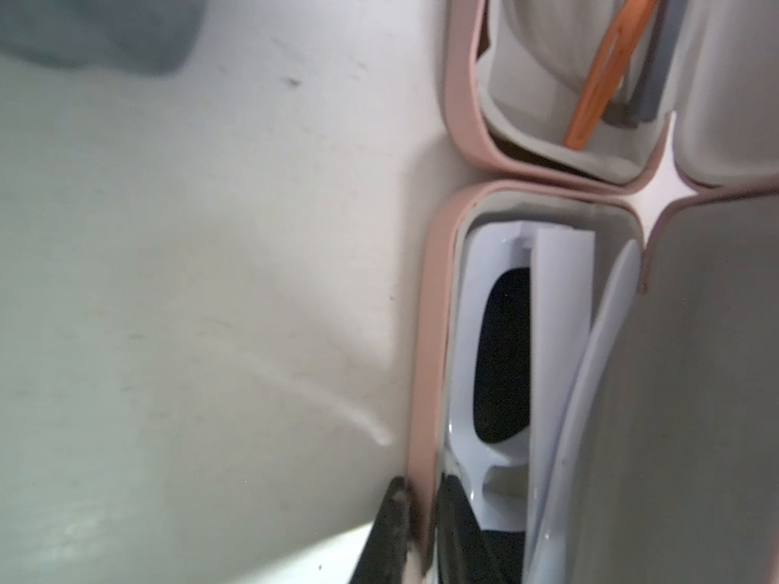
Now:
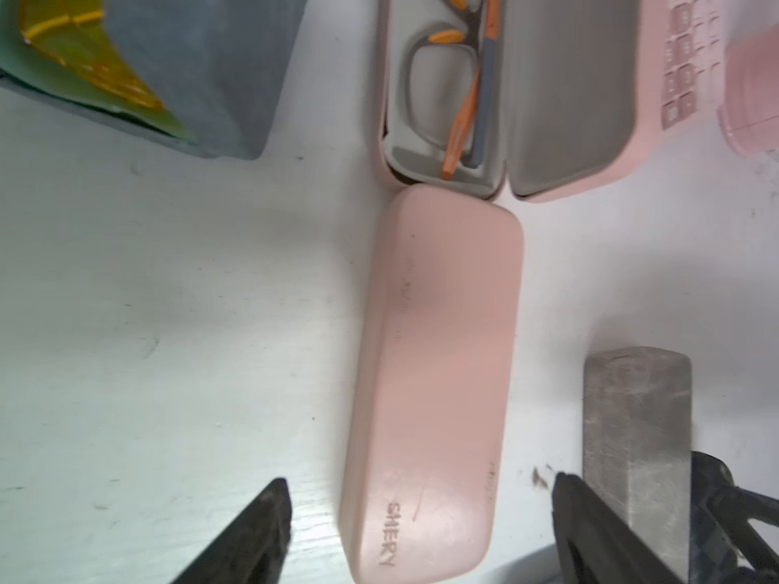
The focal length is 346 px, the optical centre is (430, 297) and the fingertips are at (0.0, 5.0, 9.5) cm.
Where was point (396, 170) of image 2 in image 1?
[493, 126]
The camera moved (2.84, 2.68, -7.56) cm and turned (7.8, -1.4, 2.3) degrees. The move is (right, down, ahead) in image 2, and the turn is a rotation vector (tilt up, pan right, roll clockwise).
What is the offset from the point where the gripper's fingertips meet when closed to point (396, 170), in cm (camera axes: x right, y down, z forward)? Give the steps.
Same point in image 1: (493, 126)
Lens distortion: small
With the camera's turn undone = (493, 126) rotated by (-7.8, 1.4, -2.3) degrees = (492, 178)
Disparity in x = 492 − 396 = 96 px
Pixels from centre = 492 − 430 = 62 px
Depth = (focal length × move right − pixels from centre × move ahead) ÷ disparity = (346 × 2.84 − 62 × (-7.56)) ÷ 96 = (982.64 − (-468.72)) ÷ 96 = 1451.36 ÷ 96 = 15.1 cm
Right of the camera ≈ -1.5 cm
Down from the camera ≈ -5.2 cm
From the fingertips = (right, down, depth) − fingertips = (-1.5, -5.2, 15.1) − (0.0, 5.0, 9.5) = (-1.5, -10.2, 5.6) cm
Between the fingers? no
